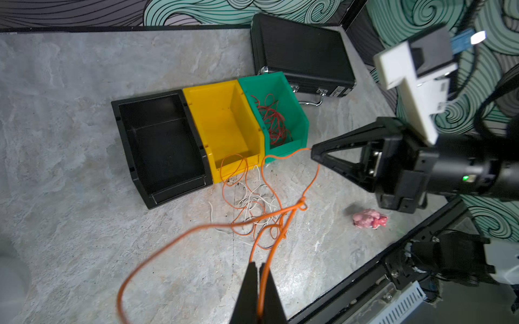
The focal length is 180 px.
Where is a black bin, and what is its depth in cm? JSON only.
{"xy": [166, 157], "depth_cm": 38.2}
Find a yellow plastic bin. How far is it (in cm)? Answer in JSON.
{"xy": [228, 126], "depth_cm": 44.4}
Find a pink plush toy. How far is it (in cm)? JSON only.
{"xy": [368, 218], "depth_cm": 40.2}
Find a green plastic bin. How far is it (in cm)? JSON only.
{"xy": [258, 85], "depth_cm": 43.7}
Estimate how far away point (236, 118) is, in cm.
44.7
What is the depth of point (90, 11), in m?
0.432
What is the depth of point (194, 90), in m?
0.362
